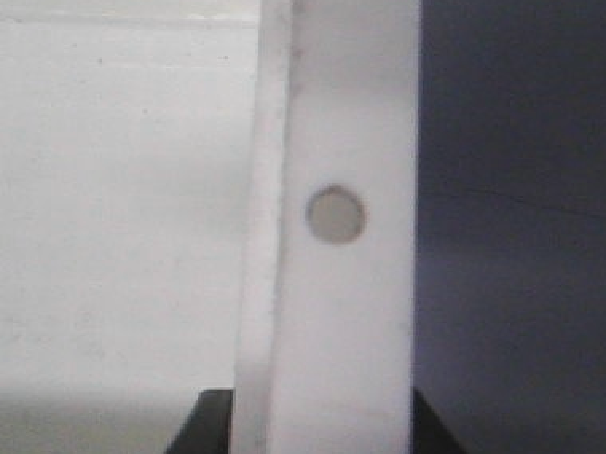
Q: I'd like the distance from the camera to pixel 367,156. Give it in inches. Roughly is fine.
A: I'd say 3 inches.
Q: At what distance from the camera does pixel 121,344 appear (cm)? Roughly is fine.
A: Somewhere near 51 centimeters.
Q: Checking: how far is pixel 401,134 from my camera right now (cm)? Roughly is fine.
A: Maybe 9 centimeters.
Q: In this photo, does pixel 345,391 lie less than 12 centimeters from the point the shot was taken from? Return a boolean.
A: true
